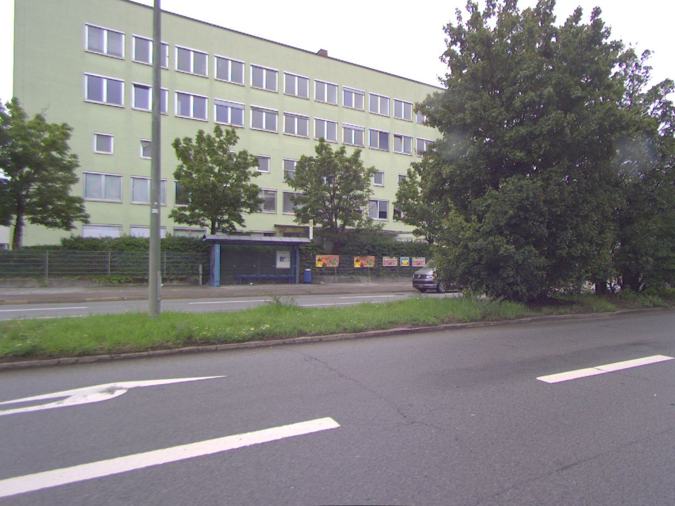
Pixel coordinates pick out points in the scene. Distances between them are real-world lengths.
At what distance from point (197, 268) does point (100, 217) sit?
11.4 meters

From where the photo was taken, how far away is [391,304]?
32.4 feet

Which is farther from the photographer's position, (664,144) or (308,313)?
(664,144)

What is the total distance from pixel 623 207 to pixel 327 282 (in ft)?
50.1

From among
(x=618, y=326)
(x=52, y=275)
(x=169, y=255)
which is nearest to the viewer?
(x=618, y=326)

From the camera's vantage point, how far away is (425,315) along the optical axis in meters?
8.44

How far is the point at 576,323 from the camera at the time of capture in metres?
9.04

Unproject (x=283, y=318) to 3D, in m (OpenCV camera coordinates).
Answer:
(-0.96, 1.13, 7.52)

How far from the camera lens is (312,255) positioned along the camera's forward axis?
26.4 m

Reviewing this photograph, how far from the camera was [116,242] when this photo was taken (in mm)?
21815

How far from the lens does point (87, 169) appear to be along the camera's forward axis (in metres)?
29.6

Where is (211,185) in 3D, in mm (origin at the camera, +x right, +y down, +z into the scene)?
(-6467, -3326, 21863)

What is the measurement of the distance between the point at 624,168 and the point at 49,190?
22596 mm

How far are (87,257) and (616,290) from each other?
23044 millimetres

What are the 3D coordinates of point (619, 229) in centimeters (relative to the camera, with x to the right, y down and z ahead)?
(857, -68, 1211)

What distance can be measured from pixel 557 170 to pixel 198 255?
1910 cm

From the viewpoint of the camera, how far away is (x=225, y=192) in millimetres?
22599

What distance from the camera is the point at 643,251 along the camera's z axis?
11.9m

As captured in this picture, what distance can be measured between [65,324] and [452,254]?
8106 millimetres

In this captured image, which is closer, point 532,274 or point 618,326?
point 618,326

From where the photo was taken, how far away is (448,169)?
10104 mm

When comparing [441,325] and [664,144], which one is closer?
[441,325]

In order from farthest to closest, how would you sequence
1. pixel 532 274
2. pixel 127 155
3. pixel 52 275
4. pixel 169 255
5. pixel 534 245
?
pixel 127 155, pixel 169 255, pixel 52 275, pixel 534 245, pixel 532 274
